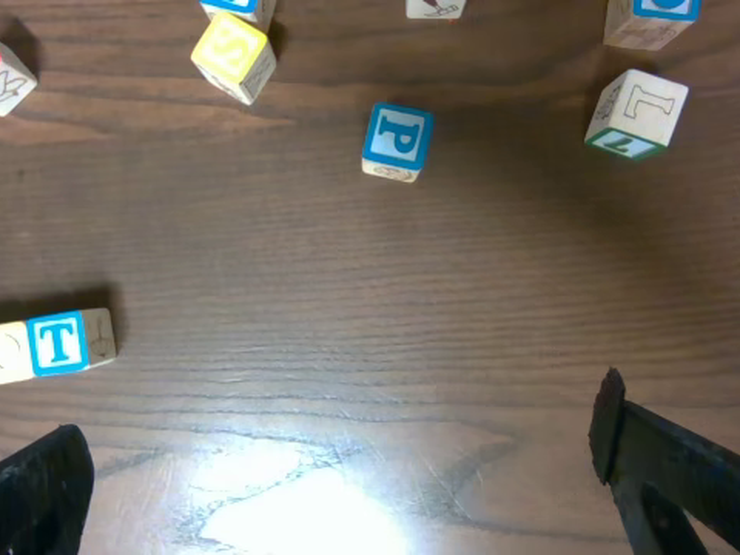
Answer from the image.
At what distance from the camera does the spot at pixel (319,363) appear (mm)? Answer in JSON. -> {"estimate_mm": 276}
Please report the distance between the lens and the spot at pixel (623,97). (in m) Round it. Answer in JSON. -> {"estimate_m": 0.25}
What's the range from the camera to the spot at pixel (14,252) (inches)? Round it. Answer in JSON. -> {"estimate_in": 11}
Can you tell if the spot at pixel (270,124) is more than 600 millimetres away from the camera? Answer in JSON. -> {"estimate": false}
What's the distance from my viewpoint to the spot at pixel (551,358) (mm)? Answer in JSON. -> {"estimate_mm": 279}
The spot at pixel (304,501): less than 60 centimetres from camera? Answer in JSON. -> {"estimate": true}
